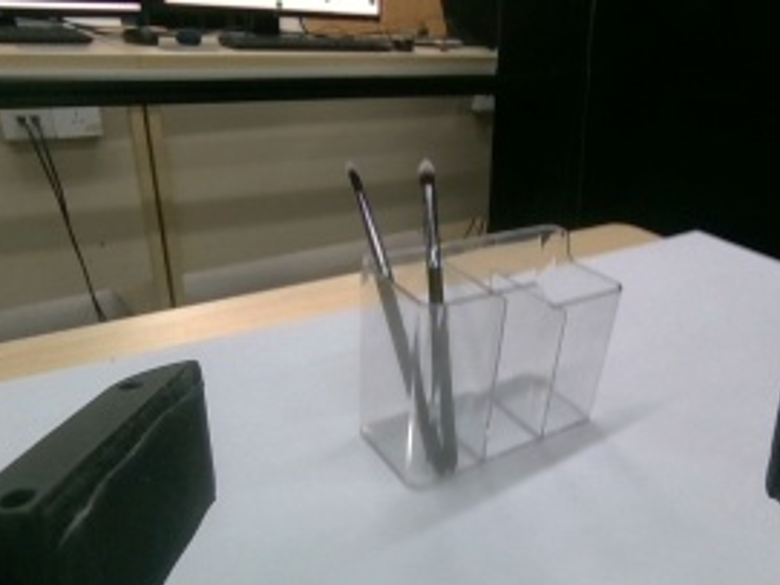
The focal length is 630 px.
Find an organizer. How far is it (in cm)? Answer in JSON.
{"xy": [482, 361], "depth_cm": 28.9}
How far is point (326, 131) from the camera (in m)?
1.58
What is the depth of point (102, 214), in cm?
133.4
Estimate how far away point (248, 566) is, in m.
0.26
